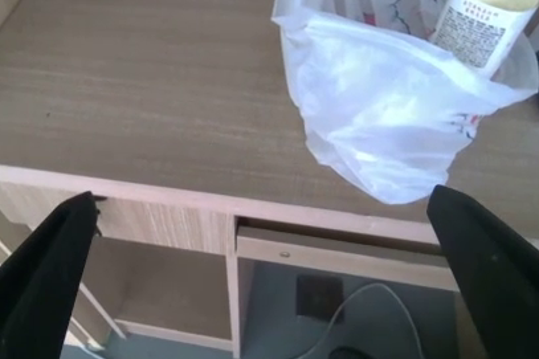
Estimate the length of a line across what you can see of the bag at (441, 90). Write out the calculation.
Actual span: about 21.6 cm
Edge pixels: (289, 90), (537, 90)
Span in the image = 537 - 289 = 248 px
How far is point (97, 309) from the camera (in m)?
0.92
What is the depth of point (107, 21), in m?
0.52
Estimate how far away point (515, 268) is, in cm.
9.2
